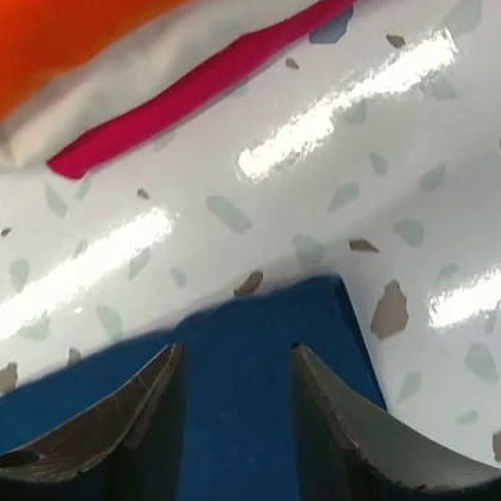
the navy cloth at (230, 494) sideways distance from gripper (millimetres; positive means left): +3
